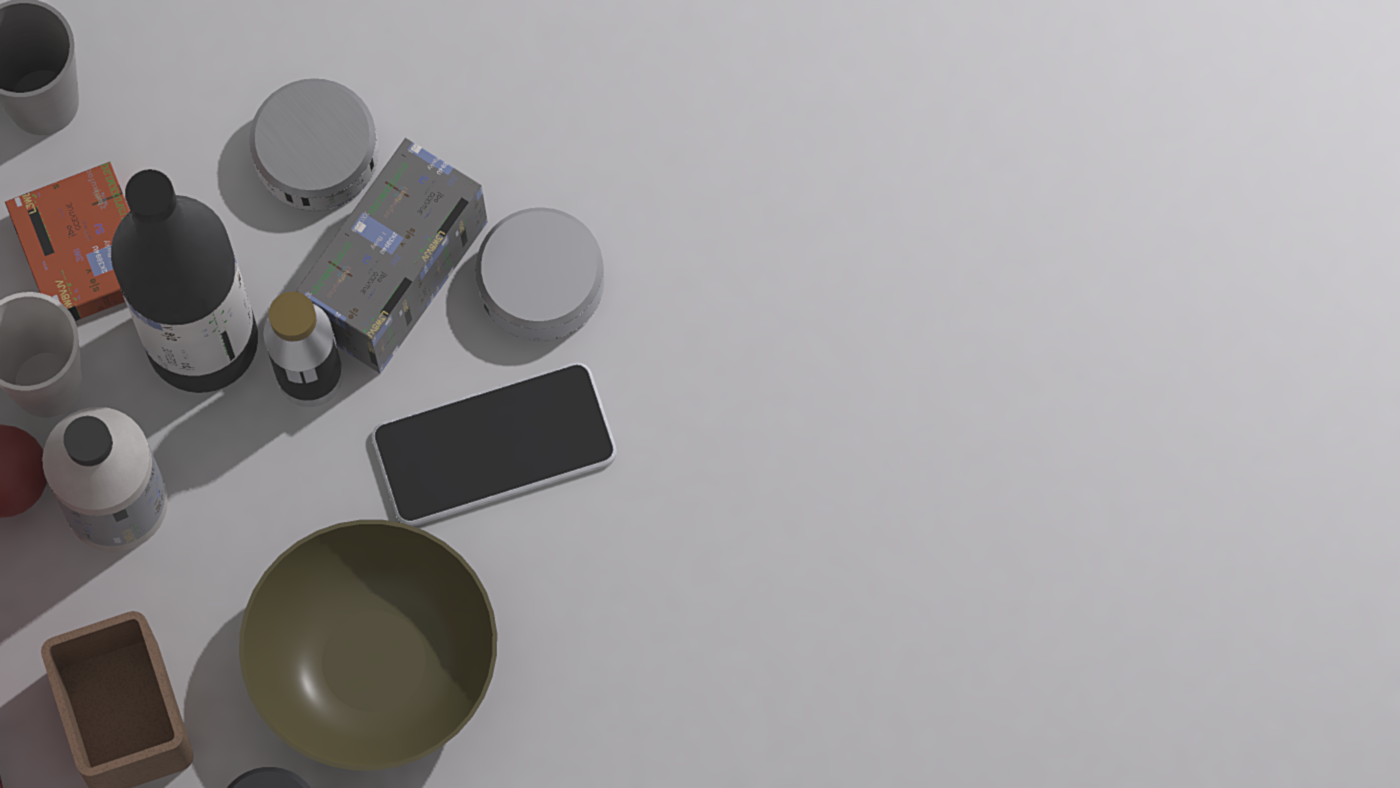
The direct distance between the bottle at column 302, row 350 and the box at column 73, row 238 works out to 21 centimeters.
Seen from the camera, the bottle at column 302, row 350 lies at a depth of 332 centimeters.
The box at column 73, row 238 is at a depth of 343 centimeters.
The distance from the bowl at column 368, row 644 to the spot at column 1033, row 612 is 44 centimeters.
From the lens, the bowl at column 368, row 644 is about 337 centimeters away.
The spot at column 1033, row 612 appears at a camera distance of 338 centimeters.
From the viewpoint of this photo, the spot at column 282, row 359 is 333 centimeters away.
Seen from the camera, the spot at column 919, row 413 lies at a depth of 342 centimeters.
